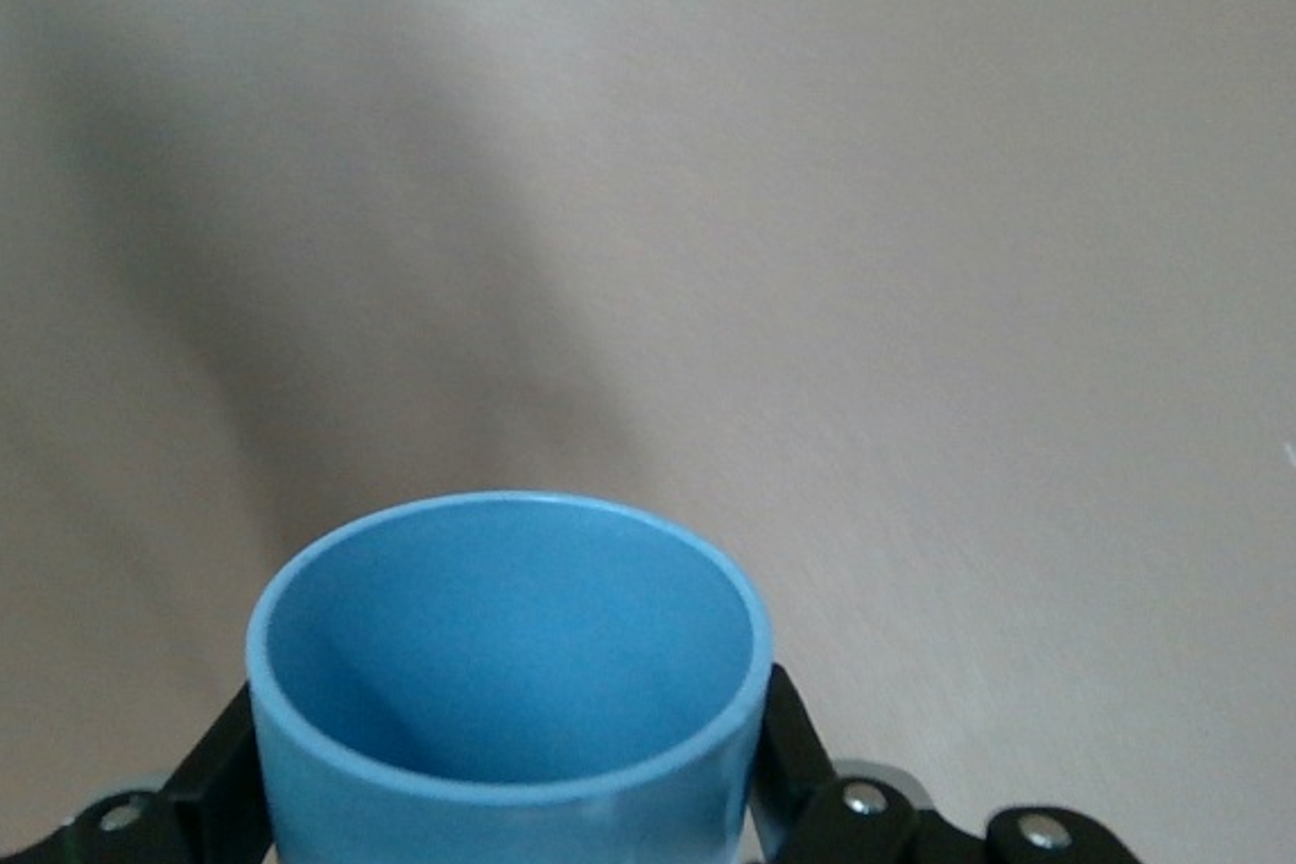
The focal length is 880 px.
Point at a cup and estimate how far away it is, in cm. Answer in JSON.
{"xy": [510, 684], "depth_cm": 16.5}
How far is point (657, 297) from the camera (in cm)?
25.2
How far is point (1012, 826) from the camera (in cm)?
10.1
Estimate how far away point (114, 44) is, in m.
0.26
